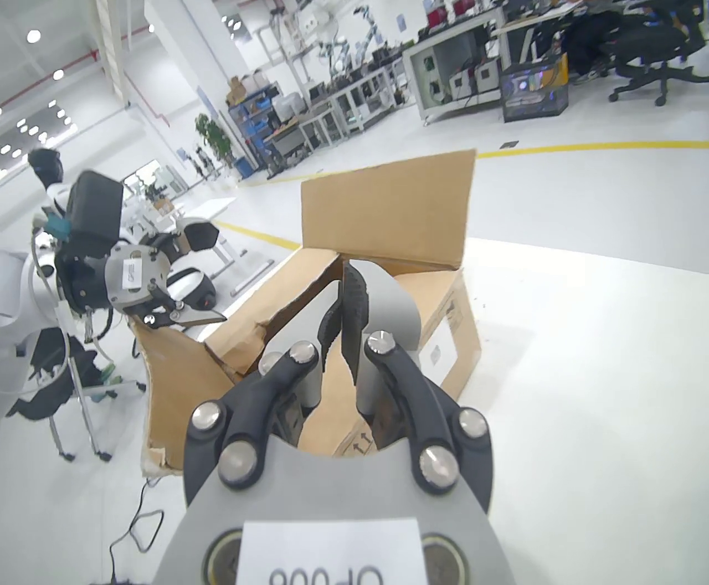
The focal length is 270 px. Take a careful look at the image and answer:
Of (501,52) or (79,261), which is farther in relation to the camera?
(501,52)

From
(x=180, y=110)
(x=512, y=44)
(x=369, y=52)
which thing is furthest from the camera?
(x=180, y=110)

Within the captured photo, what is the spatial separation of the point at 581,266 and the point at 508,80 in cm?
270.7

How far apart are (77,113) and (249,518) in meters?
8.654

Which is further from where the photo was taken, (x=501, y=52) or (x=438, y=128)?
(x=438, y=128)

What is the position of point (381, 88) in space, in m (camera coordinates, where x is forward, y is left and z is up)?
(4.719, -0.739, 3.608)

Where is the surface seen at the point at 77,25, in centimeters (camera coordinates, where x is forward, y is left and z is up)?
(444.3, 514.6, 510.8)

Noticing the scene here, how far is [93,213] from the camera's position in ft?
0.642

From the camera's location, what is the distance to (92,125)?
5396 mm

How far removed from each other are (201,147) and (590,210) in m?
7.281

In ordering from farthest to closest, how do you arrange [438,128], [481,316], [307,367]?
1. [438,128]
2. [481,316]
3. [307,367]

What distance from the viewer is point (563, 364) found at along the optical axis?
0.306m

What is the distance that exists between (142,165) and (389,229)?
7808 millimetres

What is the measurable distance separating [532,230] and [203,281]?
232.8 centimetres

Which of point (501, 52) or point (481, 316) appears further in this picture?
point (501, 52)

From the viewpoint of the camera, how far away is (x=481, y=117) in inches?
105.50

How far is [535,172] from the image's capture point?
161.9 centimetres

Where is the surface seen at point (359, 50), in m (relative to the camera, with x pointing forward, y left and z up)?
(4.508, -0.319, 4.182)

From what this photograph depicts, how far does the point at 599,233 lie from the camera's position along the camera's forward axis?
109.8cm

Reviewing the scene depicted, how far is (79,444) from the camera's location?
171.3 cm

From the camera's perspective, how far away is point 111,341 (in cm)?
277.8

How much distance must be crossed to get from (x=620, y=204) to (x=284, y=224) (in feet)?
9.080

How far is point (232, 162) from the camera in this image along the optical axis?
6.245 m
